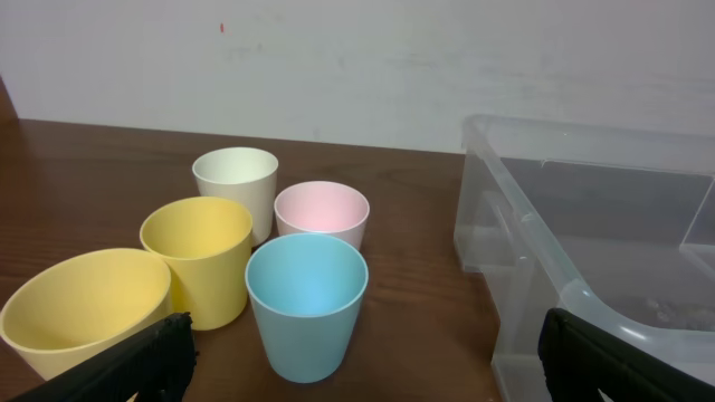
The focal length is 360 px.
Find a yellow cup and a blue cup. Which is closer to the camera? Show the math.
Yellow cup: at (194, 232), depth ≈ 31.3 cm
Blue cup: at (306, 269), depth ≈ 27.8 cm
Depths: 27.8 < 31.3
Closer to the camera: blue cup
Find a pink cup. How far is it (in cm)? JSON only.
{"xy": [321, 207], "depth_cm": 36.9}
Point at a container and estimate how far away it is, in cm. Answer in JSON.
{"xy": [584, 230], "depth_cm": 41.6}
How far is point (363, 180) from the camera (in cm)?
50.9
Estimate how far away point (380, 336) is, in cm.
29.1
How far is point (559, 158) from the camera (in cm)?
37.1
